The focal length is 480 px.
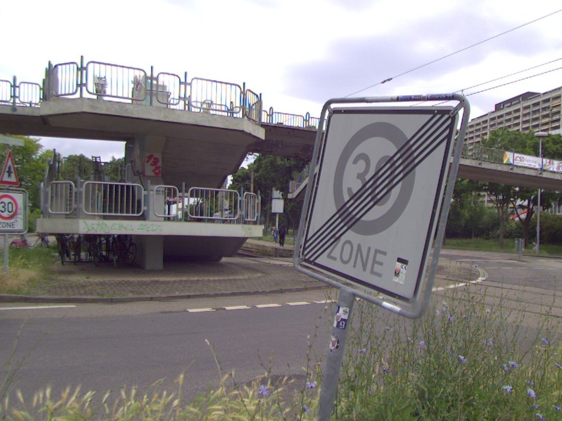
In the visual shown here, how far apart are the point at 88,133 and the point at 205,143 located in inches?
352

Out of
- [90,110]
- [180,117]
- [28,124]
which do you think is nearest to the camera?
[90,110]

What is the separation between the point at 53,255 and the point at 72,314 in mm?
11041

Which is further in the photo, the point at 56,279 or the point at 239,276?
the point at 239,276

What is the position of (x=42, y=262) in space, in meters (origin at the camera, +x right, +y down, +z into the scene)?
(-6.91, 1.46, 14.09)

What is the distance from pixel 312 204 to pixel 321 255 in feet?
0.89

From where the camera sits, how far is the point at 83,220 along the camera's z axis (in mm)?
11853

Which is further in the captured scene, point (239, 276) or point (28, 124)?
point (28, 124)

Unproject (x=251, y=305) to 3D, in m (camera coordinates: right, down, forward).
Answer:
(-0.56, 1.78, 9.21)

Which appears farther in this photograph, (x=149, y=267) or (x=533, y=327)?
(x=149, y=267)

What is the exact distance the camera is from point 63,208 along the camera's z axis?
14183mm

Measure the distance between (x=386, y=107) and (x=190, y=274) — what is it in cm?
1133

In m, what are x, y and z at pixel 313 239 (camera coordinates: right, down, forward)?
(0.18, 0.15, 2.51)

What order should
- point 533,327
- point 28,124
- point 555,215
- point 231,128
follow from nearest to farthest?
1. point 533,327
2. point 231,128
3. point 28,124
4. point 555,215

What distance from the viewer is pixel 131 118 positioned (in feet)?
42.2

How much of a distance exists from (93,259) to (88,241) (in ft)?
3.06

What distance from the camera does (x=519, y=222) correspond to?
70.9 meters

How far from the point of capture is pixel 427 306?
9.29 meters

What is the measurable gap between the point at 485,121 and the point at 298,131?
21779 mm

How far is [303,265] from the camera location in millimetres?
2539

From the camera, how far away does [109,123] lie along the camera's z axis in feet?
44.7

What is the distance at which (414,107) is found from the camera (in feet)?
6.82

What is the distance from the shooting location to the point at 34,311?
7.81 m
